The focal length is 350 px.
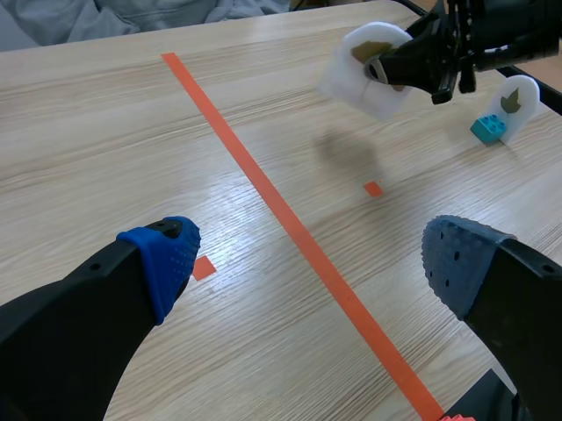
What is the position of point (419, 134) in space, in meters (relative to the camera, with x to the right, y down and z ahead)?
(0.190, -0.118, 0.483)

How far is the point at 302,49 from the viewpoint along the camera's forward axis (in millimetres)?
562

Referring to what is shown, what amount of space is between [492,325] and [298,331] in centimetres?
22.0

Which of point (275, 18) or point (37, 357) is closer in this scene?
point (37, 357)

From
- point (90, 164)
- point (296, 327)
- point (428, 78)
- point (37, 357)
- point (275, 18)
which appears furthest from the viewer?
point (275, 18)

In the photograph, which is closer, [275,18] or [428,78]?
[428,78]

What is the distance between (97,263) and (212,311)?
0.732 feet

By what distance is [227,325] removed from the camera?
0.289 m

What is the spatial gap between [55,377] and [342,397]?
25.2 centimetres

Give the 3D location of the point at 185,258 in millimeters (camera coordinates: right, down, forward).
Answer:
(-31, 13, 109)

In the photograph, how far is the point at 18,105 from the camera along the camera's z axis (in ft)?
1.277

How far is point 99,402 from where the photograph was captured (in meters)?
0.078

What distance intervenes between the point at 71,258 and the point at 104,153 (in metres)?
0.127

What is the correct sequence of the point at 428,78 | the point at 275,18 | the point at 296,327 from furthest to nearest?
the point at 275,18 > the point at 428,78 > the point at 296,327

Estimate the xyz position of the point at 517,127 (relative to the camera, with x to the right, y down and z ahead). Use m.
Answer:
(0.329, -0.128, 0.480)

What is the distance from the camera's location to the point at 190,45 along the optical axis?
514 mm

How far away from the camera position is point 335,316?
0.310 m

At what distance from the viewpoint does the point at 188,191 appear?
361mm

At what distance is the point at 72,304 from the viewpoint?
0.068 meters

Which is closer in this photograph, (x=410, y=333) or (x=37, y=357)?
(x=37, y=357)

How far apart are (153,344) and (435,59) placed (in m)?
0.342

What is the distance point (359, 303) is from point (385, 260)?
5.9cm

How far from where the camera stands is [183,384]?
0.259 m
